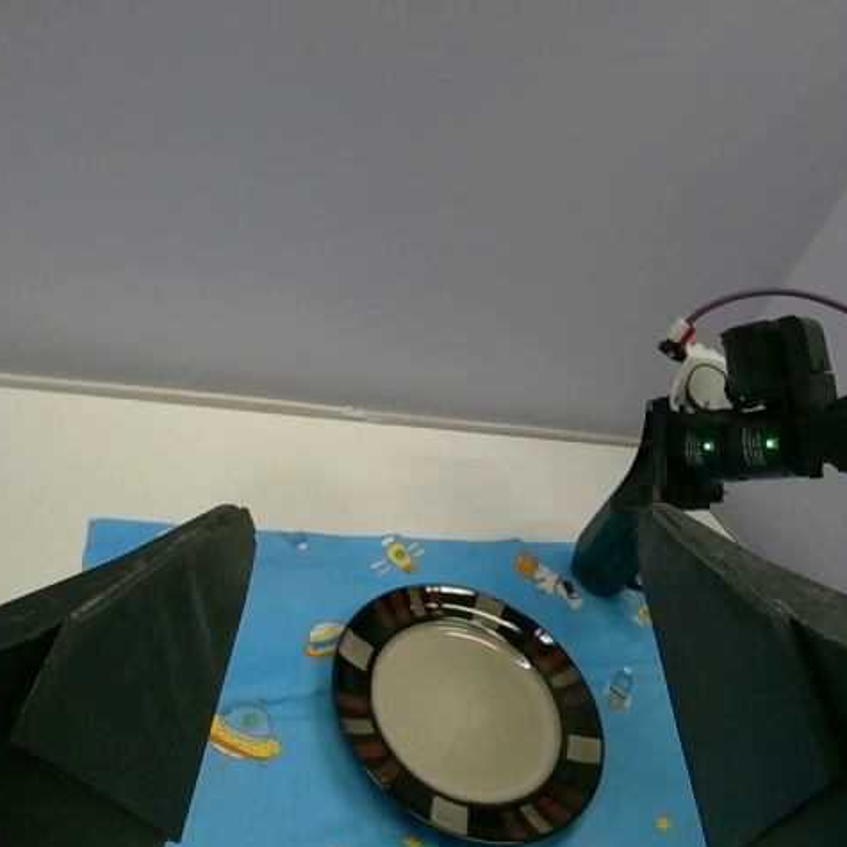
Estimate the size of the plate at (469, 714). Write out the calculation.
True span ≈ 22.0 cm
Edge pixels: (362, 607), (574, 819)
Apparent span = sqrt((574 - 362)^2 + (819 - 607)^2) = 300 px
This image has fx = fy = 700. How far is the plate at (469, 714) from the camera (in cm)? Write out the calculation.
Distance from the camera = focal length * true span / apparent span = 700 * 22.0 / 300 = 51.3 cm
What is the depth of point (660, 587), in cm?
13.5
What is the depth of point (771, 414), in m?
0.523
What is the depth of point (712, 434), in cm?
56.4
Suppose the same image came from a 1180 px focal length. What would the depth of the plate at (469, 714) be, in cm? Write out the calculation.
Distance from the camera = focal length * true span / apparent span = 1180 * 22.0 / 300 = 86.5 cm
